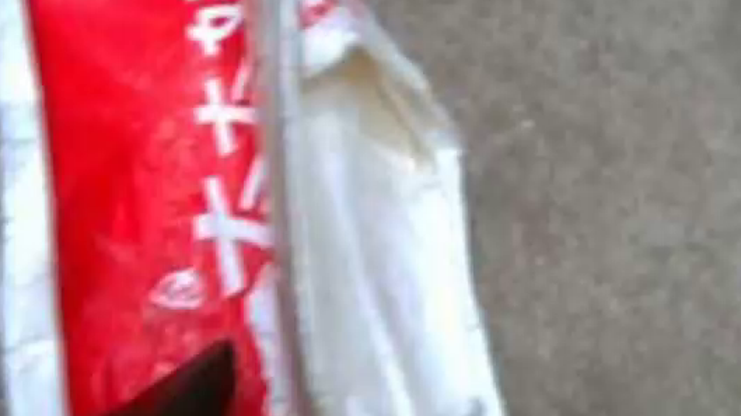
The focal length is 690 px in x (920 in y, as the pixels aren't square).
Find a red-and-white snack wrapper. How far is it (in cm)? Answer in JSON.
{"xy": [229, 161], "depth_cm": 14.4}
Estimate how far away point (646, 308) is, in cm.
17.4
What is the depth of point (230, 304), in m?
0.135
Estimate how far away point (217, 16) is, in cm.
15.4
